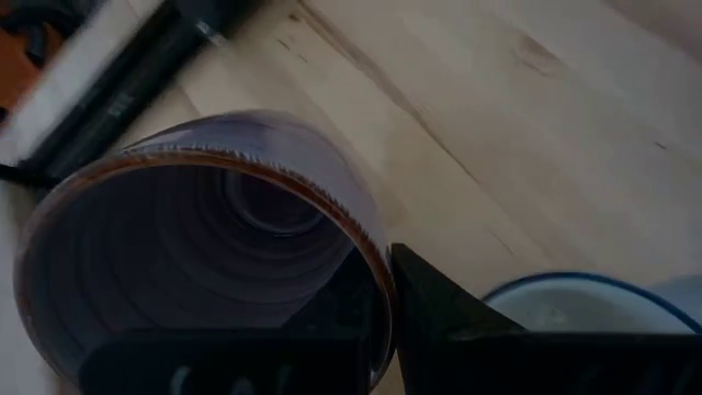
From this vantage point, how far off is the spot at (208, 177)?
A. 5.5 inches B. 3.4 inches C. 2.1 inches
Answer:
A. 5.5 inches
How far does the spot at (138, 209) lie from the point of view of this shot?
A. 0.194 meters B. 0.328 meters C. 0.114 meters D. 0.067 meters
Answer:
C. 0.114 meters
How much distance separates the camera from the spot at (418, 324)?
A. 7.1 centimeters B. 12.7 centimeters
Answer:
A. 7.1 centimeters
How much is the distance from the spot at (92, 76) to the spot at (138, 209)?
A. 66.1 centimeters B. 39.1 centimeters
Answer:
B. 39.1 centimeters
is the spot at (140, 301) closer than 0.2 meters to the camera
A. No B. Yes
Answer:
B. Yes
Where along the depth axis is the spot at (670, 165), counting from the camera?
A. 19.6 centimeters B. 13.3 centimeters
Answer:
A. 19.6 centimeters
